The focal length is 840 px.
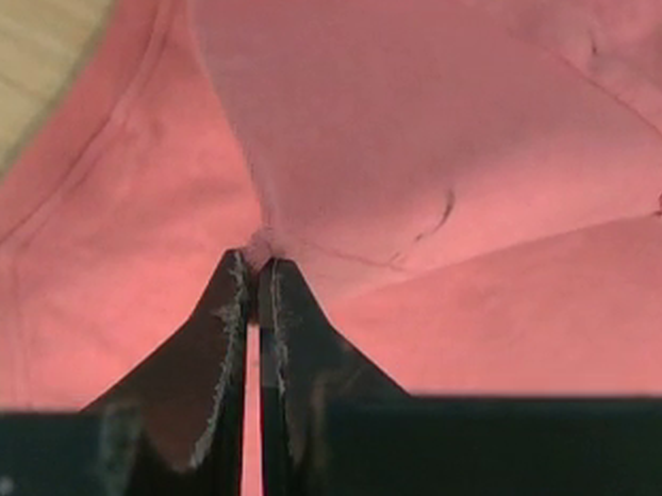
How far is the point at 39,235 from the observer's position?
0.355 m

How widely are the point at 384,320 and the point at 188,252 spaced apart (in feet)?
0.309

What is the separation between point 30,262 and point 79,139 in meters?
0.060

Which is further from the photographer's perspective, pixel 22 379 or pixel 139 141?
pixel 22 379

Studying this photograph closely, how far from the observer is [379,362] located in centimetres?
39.6

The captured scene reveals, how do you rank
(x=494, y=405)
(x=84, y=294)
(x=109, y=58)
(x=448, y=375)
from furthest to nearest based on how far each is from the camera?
(x=448, y=375), (x=84, y=294), (x=109, y=58), (x=494, y=405)

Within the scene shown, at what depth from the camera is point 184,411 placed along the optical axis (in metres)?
0.080

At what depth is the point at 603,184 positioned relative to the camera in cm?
35.3

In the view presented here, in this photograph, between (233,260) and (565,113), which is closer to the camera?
(233,260)

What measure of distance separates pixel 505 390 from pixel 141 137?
0.683 ft

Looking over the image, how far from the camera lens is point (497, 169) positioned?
338mm

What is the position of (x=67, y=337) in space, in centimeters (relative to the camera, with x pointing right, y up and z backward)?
(-11.8, -4.0, -37.2)

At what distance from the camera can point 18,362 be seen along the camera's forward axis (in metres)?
0.373

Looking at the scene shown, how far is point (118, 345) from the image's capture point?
1.232 ft

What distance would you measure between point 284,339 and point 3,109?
277mm

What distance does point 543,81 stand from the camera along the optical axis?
1.145 ft

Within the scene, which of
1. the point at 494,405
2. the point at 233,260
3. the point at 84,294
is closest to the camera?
the point at 494,405

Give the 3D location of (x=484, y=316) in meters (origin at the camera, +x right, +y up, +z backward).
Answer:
(0.070, -0.031, -0.397)

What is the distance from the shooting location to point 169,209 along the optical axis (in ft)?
1.177

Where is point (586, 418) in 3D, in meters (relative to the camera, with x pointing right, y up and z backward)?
(0.010, -0.007, -0.036)

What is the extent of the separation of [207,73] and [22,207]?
10.1 cm

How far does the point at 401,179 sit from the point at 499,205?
0.042m
